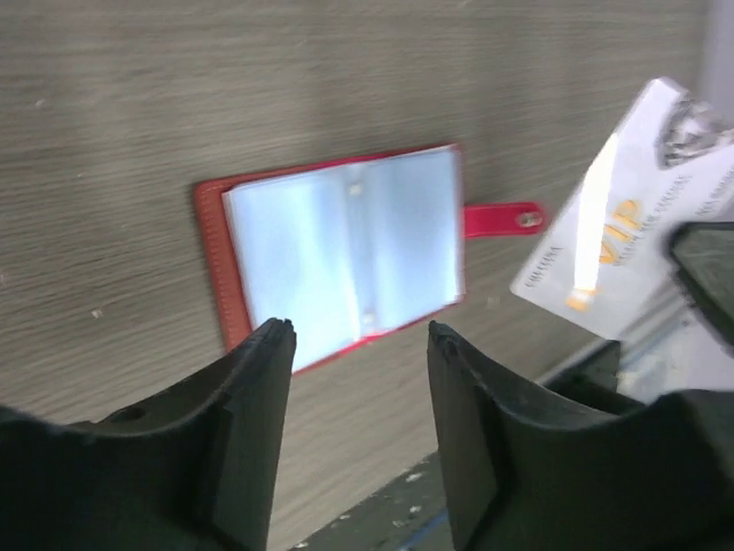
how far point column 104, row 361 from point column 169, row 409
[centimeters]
13.0
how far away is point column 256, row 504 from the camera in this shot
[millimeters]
113
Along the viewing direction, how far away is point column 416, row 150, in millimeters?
258
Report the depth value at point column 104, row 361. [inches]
7.2
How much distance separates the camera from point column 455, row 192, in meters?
0.275
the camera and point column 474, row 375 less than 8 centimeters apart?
No
